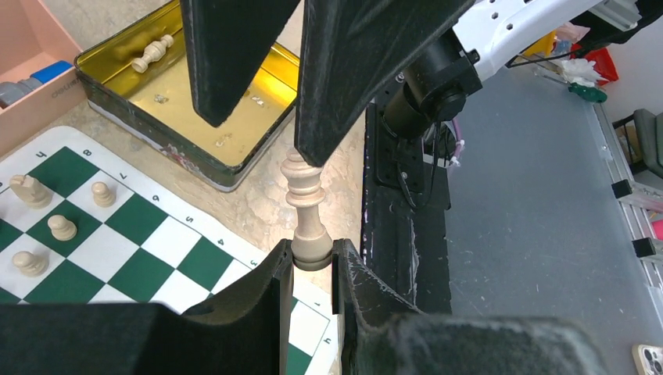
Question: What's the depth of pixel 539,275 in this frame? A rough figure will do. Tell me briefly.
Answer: Close to 18 inches.

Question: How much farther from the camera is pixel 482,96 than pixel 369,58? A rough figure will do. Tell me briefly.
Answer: 19 inches more distance.

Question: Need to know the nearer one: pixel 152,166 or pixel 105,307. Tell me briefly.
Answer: Closer: pixel 105,307

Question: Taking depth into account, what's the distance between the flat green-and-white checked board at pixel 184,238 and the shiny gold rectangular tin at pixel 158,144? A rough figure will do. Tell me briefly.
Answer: That's roughly 4 inches.

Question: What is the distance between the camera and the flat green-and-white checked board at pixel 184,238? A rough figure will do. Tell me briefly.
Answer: It's roughly 12 inches from the lens.

